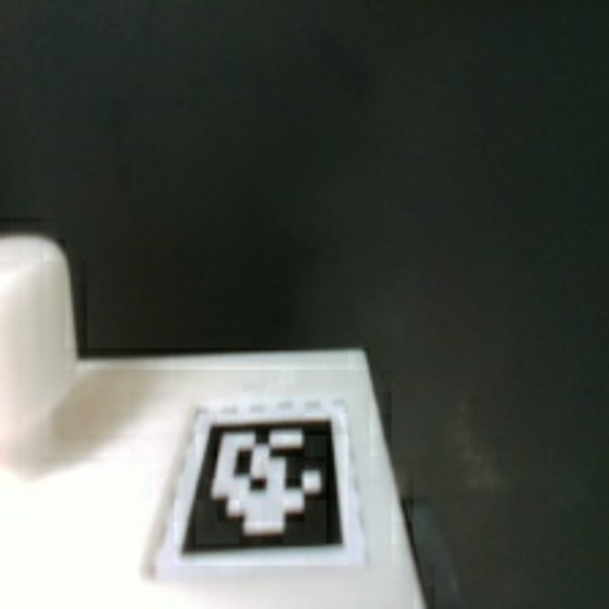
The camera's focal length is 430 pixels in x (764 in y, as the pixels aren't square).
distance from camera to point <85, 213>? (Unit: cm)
12.4 cm

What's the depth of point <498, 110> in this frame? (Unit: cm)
12.2 cm

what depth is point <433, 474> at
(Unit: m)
0.144 m

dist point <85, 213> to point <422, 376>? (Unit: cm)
10.5 cm

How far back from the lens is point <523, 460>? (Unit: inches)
5.7 in

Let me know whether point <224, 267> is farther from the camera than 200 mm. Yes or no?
No

